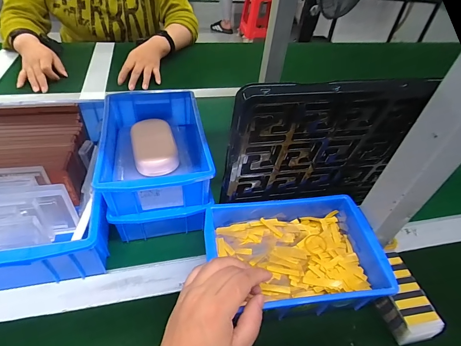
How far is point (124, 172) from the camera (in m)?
0.363
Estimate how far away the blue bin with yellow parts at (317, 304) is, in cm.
35.1
